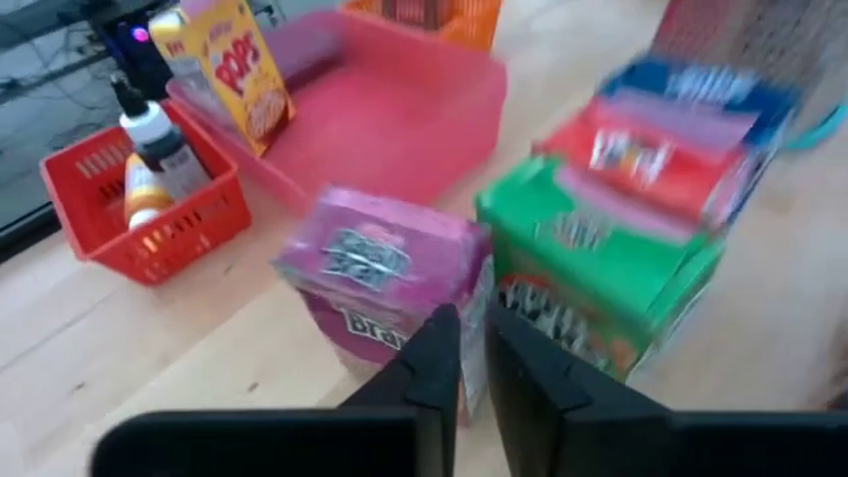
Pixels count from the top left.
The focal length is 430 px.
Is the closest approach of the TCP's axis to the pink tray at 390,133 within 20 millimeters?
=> no
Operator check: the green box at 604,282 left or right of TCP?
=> The green box at 604,282? right.
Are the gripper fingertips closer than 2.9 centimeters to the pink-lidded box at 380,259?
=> no
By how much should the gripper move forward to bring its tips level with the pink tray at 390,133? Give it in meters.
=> Still 0.316 meters.
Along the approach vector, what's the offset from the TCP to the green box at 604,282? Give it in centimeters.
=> I'd say 2.3 centimeters.
